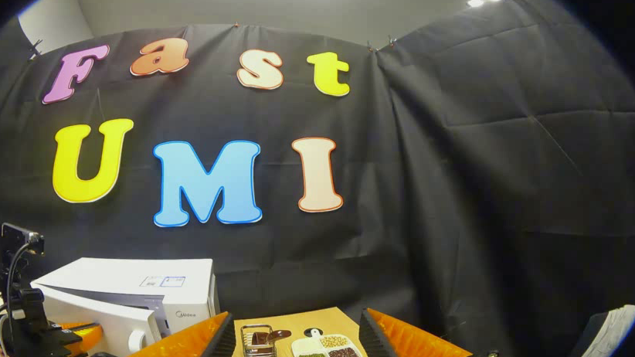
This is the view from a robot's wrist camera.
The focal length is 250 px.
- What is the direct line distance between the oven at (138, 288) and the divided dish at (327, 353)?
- Approx. 43.7 cm.
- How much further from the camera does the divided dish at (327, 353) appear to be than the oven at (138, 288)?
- Approx. 11.1 cm.
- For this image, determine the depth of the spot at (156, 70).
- Approx. 69.0 cm.
